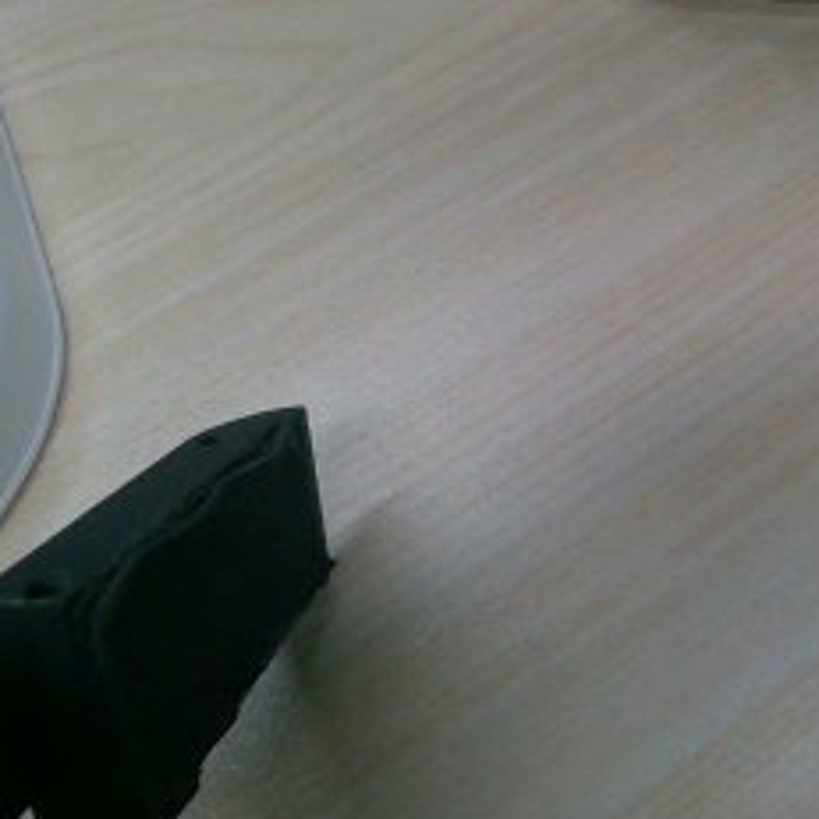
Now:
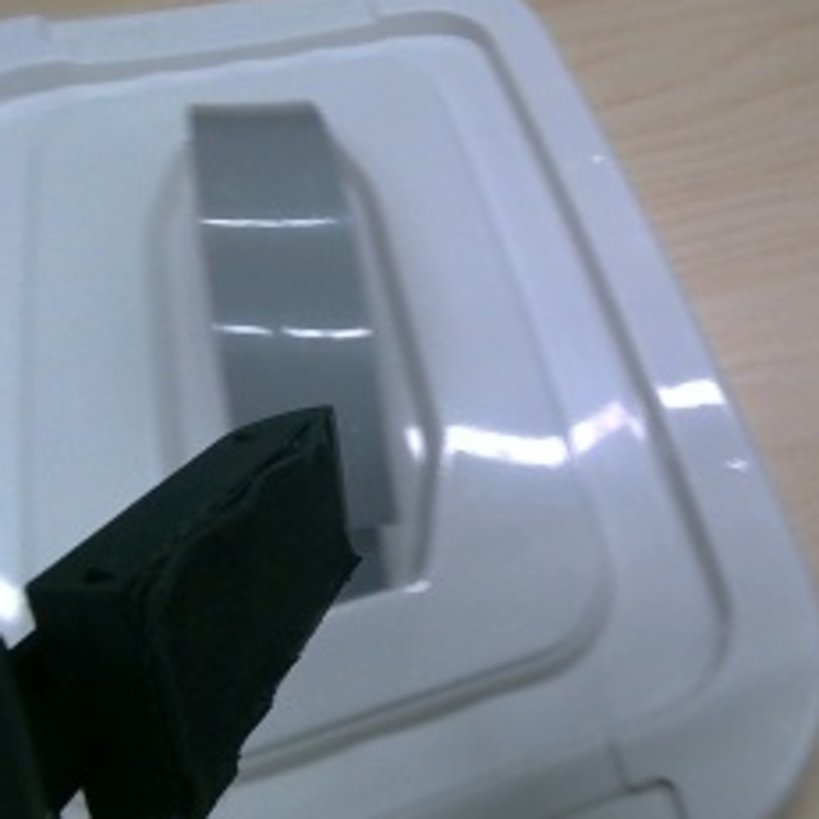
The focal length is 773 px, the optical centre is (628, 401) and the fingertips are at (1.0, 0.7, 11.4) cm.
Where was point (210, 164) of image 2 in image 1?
out of view
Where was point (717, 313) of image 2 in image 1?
[22, 20]
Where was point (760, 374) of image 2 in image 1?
[66, 75]
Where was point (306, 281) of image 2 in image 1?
out of view
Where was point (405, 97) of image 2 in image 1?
out of view
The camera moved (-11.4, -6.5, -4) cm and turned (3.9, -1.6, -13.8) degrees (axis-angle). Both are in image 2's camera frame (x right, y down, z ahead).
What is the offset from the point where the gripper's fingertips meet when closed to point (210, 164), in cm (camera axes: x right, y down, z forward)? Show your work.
Same point in image 1: out of view, so can't triangulate
Depth by eye ≈ 14.2 cm
Right of the camera = (x - centre x) * depth / focal length = (210 - 628) * 14.2 / 773 = -7.7 cm
Down from the camera = (y - centre y) * depth / focal length = (164 - 401) * 14.2 / 773 = -4.4 cm
From the fingertips = (right, down, depth) - fingertips = (-7.7, -4.4, 14.2) - (1.0, 0.7, 11.4) = (-8.7, -5.1, 2.8) cm
Is that point where the fingertips would close? no
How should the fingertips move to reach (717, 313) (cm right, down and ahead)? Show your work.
Same point in image 1: (22, 20)
Lens distortion: small
With the camera's turn undone = (22, 20) rotated by (-3.9, 1.6, 13.8) degrees = (172, -33)
Shift in x = 172 - 717 = -545 px
Pixels from centre = 172 - 628 = -456 px
Depth = (focal length * move right - pixels from centre * move ahead) / shift = (773 * (-11.4) - (-456) * (-4)) / (-545) = (-8812.2 - 1824) / (-545) = -10636.2 / (-545) = 19.5 cm
Right of the camera = (x - centre x) * depth / focal length = (717 - 628) * 19.5 / 773 = 2.2 cm
Down from the camera = (y - centre y) * depth / focal length = (313 - 401) * 19.5 / 773 = -2.2 cm
From the fingertips = (right, down, depth) - fingertips = (2.2, -2.2, 19.5) - (1.0, 0.7, 11.4) = (1.2, -2.9, 8.1) cm
Is that point where the fingertips would close? no
